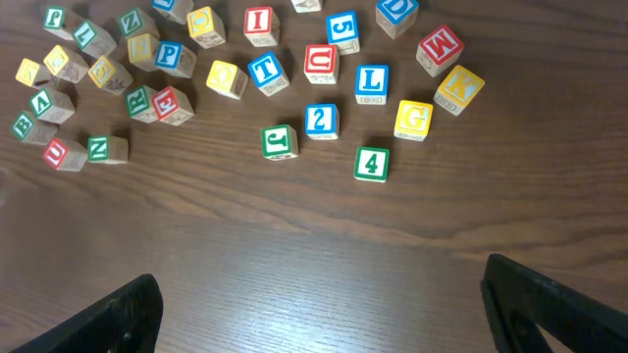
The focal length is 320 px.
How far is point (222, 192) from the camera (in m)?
0.364
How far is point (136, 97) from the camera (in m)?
0.363
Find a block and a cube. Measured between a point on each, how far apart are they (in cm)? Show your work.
Block: at (461, 86), depth ≈ 28.9 cm
Cube: at (280, 143), depth ≈ 32.2 cm
Offset in the image plane ≈ 17.5 cm
Depth offset = 32.2 − 28.9 = 3.3 cm
Total distance = √(offset in the image plane² + depth offset²) = √(17.5² + 3.3²) = 17.8 cm
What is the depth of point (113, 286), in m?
0.385
